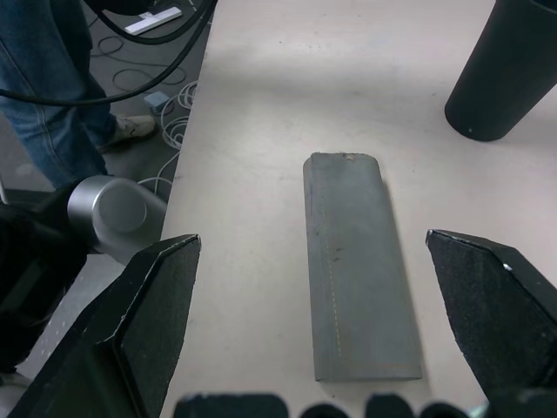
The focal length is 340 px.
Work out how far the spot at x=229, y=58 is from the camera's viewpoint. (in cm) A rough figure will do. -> 32
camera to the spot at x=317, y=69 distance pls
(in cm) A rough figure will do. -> 32
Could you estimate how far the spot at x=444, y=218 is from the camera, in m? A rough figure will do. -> 0.24
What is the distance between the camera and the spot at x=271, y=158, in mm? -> 261
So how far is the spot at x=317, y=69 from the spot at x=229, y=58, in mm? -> 84
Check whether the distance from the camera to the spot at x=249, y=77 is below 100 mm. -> nope
